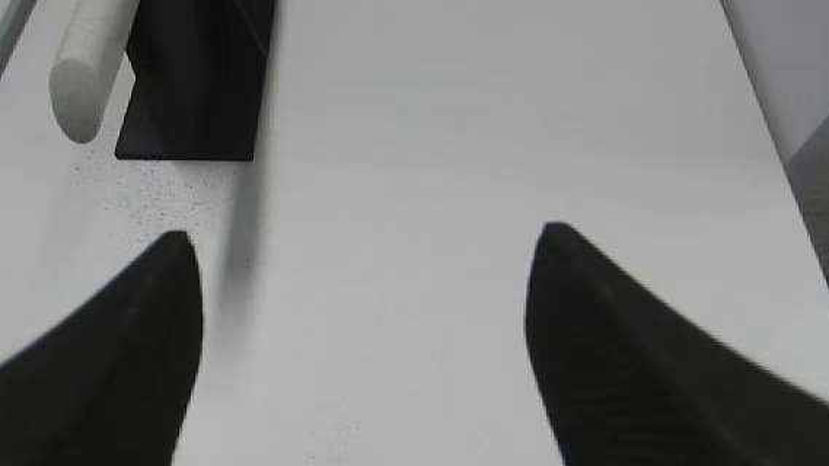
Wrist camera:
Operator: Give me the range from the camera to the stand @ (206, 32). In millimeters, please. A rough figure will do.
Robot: 406 mm
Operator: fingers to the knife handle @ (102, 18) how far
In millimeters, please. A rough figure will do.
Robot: 193 mm
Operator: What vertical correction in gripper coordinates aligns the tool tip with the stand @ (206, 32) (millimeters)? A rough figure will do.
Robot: Down: 41 mm
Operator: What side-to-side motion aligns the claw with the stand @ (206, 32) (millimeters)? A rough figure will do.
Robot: Left: 87 mm
